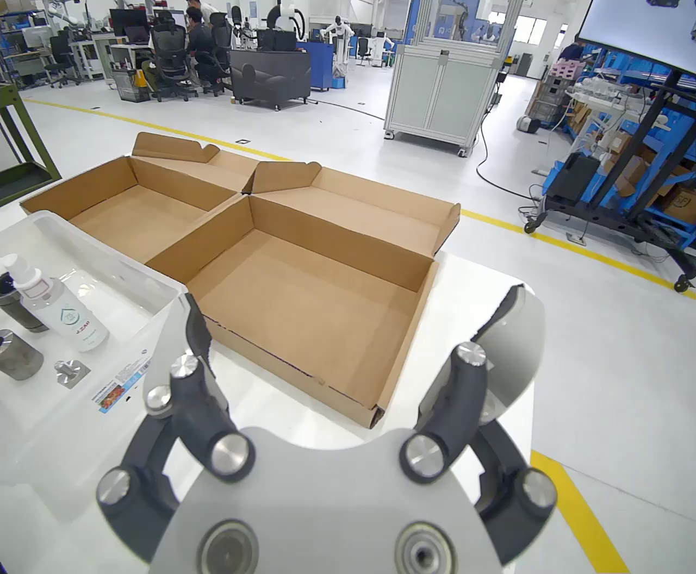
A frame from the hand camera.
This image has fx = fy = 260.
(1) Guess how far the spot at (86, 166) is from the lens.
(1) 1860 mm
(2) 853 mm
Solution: (1) 1860 mm
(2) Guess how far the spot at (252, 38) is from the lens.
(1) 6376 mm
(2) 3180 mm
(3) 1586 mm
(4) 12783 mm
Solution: (2) 3180 mm
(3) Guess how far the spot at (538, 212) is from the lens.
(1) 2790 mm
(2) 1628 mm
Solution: (2) 1628 mm
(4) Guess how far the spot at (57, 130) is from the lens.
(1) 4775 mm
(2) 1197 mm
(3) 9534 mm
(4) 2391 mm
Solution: (4) 2391 mm
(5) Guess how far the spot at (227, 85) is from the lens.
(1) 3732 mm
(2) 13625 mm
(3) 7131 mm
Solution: (1) 3732 mm
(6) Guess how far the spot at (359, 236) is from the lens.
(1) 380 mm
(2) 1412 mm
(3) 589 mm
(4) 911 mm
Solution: (1) 380 mm
